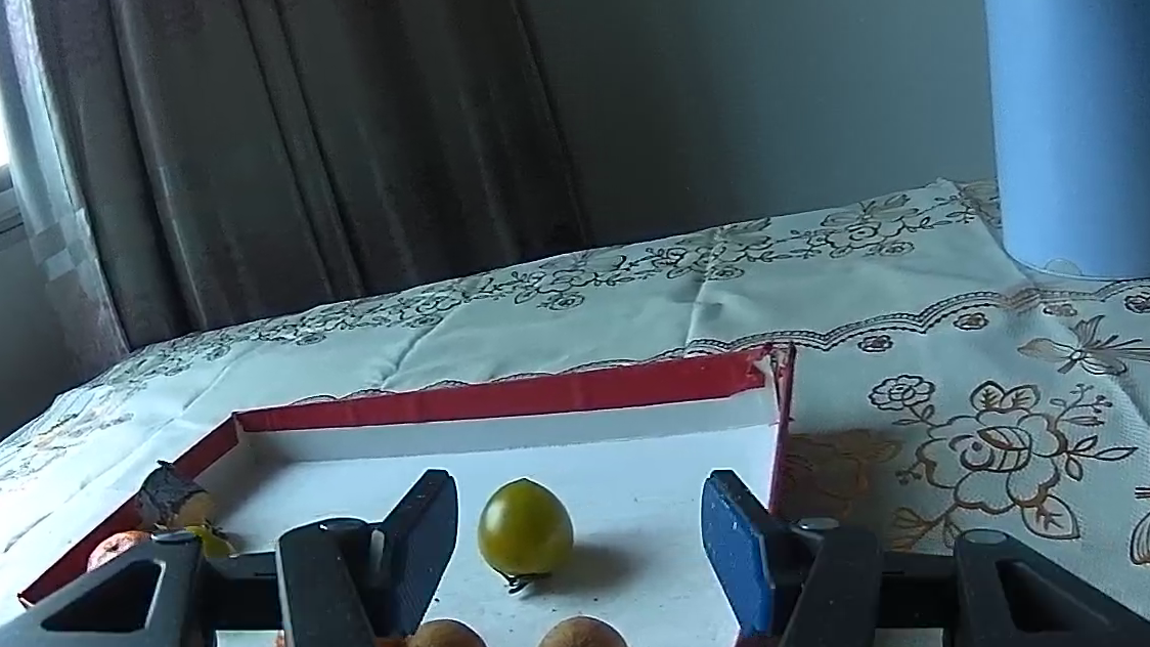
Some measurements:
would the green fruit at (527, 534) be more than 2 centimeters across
Yes.

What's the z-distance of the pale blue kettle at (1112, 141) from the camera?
About 33.4 centimeters.

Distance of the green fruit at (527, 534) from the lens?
About 25.8 centimeters.

